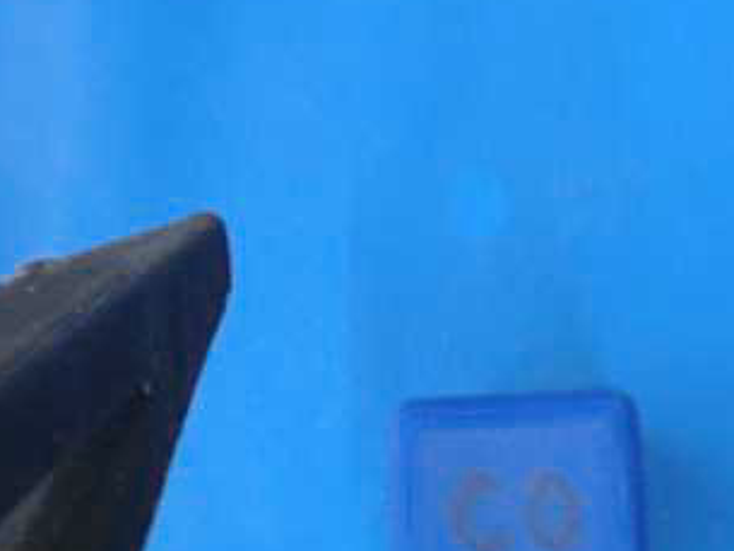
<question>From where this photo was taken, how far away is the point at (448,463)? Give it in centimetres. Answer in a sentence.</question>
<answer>The estimated depth of the point at (448,463) from the camera is 22.4 centimetres.</answer>
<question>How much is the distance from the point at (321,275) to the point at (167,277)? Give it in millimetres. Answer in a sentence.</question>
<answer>Taking depth into account, the point at (321,275) and the point at (167,277) are 157 millimetres apart.</answer>
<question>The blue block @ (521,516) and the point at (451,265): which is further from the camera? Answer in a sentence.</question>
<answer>Of the two, the blue block @ (521,516) and the point at (451,265), the farther is the point at (451,265).</answer>
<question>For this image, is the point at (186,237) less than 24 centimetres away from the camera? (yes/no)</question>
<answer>Yes</answer>
